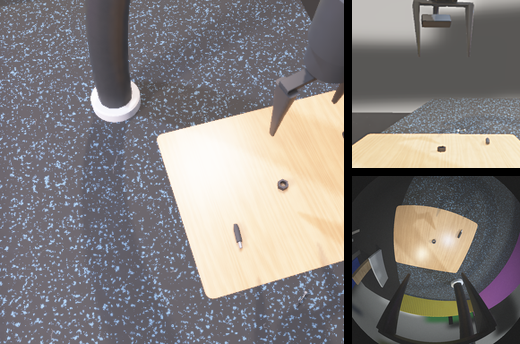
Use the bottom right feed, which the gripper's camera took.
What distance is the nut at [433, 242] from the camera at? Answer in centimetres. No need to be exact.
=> 26 centimetres
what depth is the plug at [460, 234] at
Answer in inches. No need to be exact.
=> 9 inches
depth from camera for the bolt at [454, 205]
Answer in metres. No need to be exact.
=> 0.17 metres
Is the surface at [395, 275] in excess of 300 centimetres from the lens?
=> nope
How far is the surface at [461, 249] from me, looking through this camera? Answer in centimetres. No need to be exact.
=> 28 centimetres
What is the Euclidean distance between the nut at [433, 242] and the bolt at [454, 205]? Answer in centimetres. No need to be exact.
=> 19 centimetres
